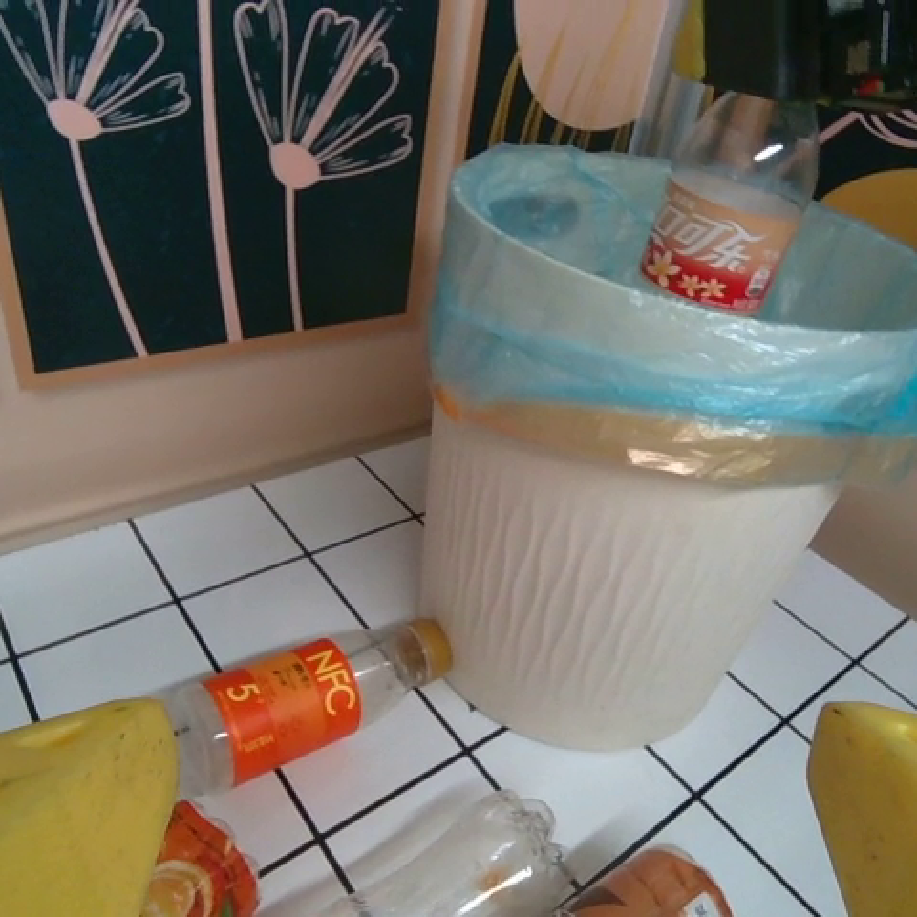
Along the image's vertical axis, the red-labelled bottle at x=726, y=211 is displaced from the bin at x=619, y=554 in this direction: up.
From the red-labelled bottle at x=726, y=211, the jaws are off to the left as seen in the photo.
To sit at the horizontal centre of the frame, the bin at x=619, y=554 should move left.
